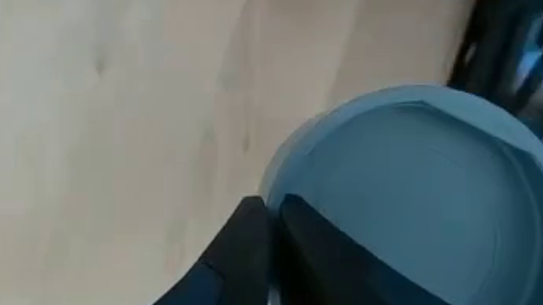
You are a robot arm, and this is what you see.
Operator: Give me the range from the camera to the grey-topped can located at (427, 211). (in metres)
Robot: Its depth is about 0.120 metres.
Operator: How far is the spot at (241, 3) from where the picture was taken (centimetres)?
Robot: Approximately 21.6 centimetres.
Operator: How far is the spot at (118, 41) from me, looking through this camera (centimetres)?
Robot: It's 20.8 centimetres away.
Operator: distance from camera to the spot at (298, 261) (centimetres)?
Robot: It's about 8.1 centimetres away.
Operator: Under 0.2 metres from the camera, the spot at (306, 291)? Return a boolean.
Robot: true
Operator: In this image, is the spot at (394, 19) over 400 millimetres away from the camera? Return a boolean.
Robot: false
